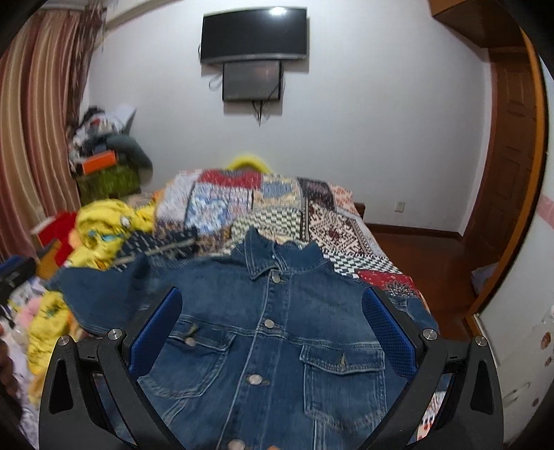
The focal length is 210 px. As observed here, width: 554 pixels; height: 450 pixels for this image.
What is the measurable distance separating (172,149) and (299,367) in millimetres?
1722

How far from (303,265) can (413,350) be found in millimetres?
368

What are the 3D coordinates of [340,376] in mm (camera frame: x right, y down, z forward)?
(99, 206, 235)

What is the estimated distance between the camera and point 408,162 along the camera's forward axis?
4.458ft

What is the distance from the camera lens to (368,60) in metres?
1.017

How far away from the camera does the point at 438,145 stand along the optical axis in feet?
4.042

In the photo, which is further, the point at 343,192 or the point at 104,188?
the point at 104,188

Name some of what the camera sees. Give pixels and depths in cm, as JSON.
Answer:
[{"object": "smaller screen", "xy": [251, 81], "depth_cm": 115.5}, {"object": "wooden floor", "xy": [415, 256], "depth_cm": 137.0}, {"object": "orange box", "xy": [98, 163], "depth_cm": 110.2}, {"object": "denim jacket", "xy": [273, 346], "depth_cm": 27.8}, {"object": "yellow blanket", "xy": [103, 222], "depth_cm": 50.6}, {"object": "patchwork bedspread", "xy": [311, 215], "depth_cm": 66.8}]

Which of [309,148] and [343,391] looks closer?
[343,391]

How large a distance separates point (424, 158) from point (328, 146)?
2.698ft

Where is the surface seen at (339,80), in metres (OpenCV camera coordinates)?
(0.470, -1.008, 1.142)

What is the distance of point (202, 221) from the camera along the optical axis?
2.222ft

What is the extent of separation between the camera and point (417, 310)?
32.3 cm

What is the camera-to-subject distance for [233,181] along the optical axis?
0.793 metres

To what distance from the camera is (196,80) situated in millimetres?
1221

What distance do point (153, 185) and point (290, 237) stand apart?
5.318ft

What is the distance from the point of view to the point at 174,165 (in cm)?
158.0

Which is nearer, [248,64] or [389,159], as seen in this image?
[248,64]
